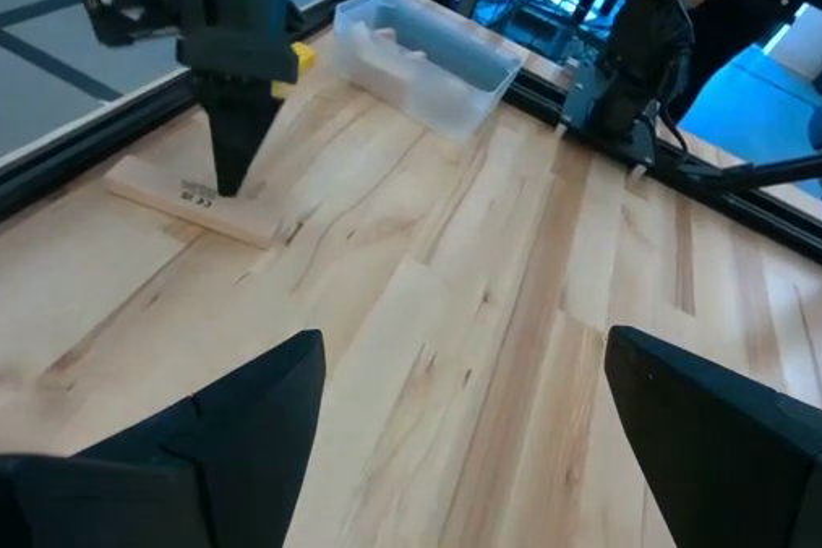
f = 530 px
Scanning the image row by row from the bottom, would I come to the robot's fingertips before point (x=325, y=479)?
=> No.
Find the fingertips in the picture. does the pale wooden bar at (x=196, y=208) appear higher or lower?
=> In the picture, the pale wooden bar at (x=196, y=208) appears higher than the fingertips.
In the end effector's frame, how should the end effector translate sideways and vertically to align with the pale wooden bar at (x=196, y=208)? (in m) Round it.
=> The gripper should go 0.17 m to the left and 0.04 m down.
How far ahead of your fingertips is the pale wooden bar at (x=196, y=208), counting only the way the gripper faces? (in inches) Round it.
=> Roughly 11 in ahead of the tips.
